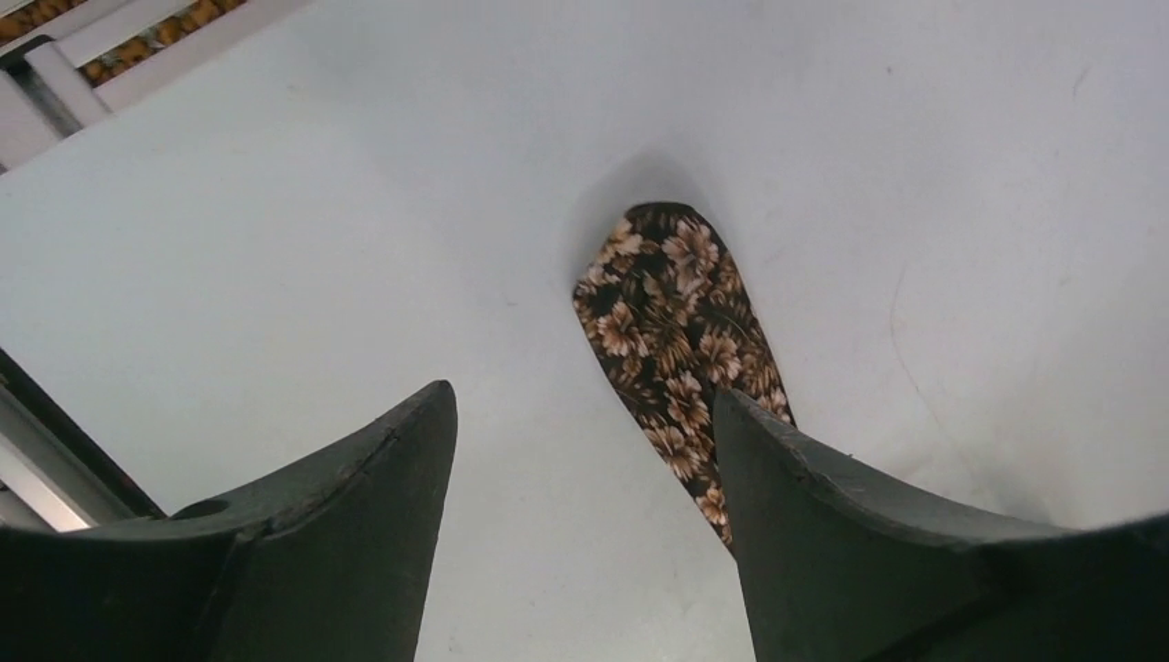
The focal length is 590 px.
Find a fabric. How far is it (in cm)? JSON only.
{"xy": [659, 299], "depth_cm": 25.2}
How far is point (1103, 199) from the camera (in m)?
0.33
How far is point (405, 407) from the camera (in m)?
0.13
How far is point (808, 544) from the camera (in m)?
0.09
